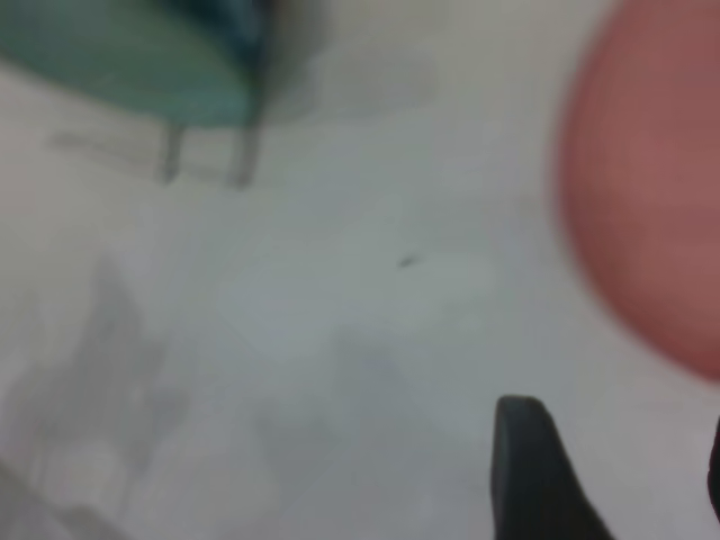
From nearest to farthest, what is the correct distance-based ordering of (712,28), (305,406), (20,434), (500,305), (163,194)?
(712,28)
(500,305)
(305,406)
(163,194)
(20,434)

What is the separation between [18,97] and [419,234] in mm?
515

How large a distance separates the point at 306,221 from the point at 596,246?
0.606 feet

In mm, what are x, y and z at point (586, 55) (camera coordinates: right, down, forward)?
(108, -102, 319)

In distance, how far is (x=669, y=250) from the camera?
28.6 centimetres

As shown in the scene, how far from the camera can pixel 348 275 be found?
1.314ft

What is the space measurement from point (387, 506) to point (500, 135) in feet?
0.666

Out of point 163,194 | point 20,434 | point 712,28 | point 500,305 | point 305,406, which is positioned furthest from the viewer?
point 20,434

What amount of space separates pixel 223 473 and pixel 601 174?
297 mm

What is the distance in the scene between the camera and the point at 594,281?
0.305 metres

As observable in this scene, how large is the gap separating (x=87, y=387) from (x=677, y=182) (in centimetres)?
46.3

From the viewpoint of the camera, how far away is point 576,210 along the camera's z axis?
1.023ft

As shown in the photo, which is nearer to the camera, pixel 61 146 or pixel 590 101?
pixel 590 101

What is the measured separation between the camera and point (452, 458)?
1.128 ft

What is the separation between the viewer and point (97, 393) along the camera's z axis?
0.550 meters

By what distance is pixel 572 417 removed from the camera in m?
0.309

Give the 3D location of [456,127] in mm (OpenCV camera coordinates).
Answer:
(55, -79, 366)

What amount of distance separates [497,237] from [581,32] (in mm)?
104

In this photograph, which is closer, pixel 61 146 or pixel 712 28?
pixel 712 28

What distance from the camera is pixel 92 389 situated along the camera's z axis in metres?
0.555

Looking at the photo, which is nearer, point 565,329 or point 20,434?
point 565,329

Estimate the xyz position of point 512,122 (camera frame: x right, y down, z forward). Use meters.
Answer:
(0.080, -0.077, 0.345)

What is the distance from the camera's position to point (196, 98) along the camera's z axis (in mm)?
450
